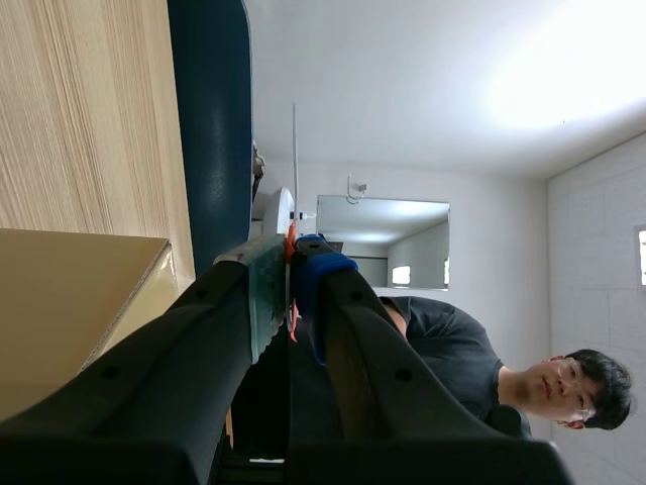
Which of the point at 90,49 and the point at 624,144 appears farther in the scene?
the point at 624,144

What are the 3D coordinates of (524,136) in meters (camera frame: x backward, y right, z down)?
(-2.123, 1.059, -0.560)

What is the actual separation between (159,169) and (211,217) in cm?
15.9

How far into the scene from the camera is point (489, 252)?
266.0cm

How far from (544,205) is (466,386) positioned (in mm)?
2125

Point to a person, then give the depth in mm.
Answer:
(473, 373), 1011 mm

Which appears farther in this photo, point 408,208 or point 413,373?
point 408,208

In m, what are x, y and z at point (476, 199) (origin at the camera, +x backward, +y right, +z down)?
(-2.698, 1.013, -0.278)

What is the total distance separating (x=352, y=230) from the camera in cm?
306.0

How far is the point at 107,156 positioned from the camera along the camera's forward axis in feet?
1.098

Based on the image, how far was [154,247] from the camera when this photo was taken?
20.4cm

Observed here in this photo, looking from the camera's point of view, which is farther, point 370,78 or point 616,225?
point 616,225

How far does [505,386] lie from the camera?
1008mm

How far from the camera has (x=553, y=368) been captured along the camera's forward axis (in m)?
0.935

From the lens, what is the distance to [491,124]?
201.6cm

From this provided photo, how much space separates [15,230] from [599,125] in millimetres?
2380

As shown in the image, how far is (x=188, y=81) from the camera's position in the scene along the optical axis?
50.6 cm

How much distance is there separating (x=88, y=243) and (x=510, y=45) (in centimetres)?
161.0

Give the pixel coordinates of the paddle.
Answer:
(295, 161)
